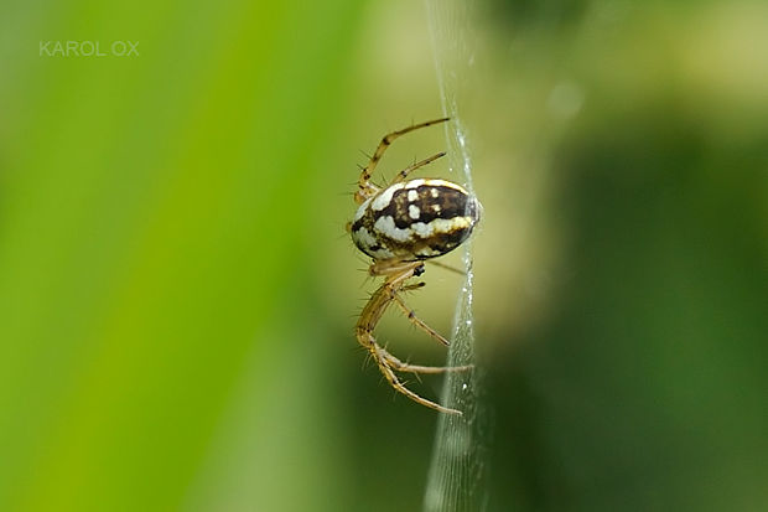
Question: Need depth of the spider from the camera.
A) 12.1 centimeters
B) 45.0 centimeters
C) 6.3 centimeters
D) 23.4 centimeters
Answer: C) 6.3 centimeters

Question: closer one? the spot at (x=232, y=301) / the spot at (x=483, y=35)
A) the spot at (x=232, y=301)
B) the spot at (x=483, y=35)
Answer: A) the spot at (x=232, y=301)

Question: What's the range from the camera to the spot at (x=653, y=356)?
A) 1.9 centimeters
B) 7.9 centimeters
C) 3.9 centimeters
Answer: B) 7.9 centimeters

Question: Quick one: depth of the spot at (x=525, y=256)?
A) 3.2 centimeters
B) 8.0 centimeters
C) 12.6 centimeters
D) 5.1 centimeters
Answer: B) 8.0 centimeters

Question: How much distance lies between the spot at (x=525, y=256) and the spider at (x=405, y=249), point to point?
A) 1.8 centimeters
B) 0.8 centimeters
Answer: A) 1.8 centimeters

